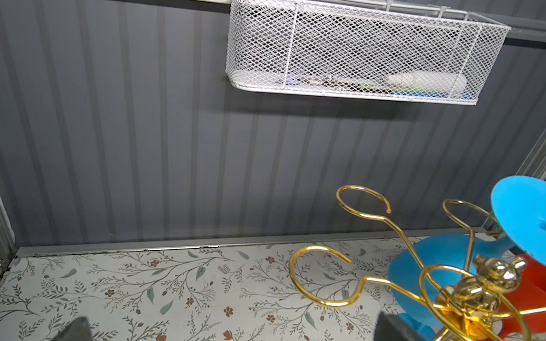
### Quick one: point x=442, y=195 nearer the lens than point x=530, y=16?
no

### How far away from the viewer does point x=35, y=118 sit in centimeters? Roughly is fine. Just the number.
43

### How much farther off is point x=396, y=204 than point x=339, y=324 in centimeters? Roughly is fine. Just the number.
24

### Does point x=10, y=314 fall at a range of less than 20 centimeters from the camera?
no

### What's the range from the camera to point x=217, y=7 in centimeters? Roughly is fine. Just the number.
44

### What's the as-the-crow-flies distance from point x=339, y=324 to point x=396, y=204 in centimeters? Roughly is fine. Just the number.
35

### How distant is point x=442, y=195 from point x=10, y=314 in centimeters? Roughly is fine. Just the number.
94

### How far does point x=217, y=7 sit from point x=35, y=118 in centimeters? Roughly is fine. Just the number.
35

